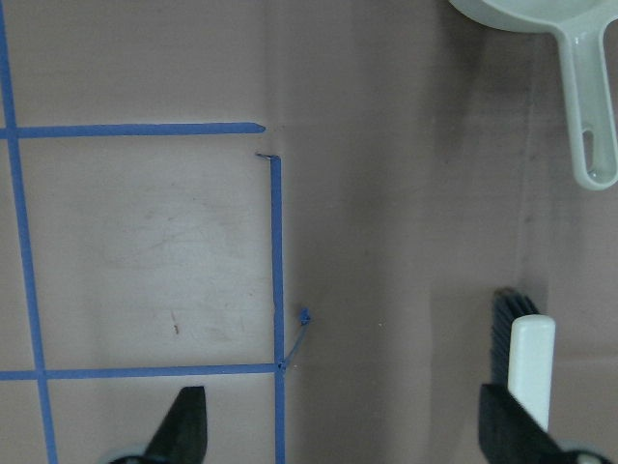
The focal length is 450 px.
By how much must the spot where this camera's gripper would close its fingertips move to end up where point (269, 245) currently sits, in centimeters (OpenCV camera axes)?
(-5.3, -4.7, 27.7)

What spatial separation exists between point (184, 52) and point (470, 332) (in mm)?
387

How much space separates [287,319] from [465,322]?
18.2cm

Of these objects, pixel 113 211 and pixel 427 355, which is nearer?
pixel 113 211

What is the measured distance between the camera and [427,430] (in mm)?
477

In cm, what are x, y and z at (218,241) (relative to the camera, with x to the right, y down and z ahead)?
(-9.0, 0.7, 43.5)

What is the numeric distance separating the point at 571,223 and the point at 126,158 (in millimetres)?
434

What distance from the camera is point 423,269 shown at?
446mm

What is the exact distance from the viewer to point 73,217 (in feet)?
1.401

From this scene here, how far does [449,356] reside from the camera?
0.463 meters

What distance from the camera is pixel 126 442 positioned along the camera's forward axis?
46.9 cm

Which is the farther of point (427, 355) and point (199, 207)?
point (427, 355)

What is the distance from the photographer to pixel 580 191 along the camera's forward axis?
43.7cm

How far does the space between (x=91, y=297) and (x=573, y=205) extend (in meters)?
0.482

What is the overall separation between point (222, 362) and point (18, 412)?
21.8 cm

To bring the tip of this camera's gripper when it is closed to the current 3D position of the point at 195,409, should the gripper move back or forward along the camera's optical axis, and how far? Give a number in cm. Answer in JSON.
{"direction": "back", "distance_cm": 3.0}

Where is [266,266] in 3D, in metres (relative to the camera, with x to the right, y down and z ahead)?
(-0.044, 0.032, 0.441)

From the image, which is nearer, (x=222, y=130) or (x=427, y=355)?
(x=222, y=130)

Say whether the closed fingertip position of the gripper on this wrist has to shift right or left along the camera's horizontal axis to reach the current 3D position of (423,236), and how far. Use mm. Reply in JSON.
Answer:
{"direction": "right", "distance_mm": 98}

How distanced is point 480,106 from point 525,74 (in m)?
0.050

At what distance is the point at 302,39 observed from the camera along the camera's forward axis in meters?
0.405

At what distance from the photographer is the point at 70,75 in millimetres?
404

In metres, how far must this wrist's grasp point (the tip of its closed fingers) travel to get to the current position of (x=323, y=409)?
0.334

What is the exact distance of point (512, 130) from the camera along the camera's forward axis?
1.393 feet

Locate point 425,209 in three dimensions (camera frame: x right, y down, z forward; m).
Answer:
(0.111, -0.024, 0.436)
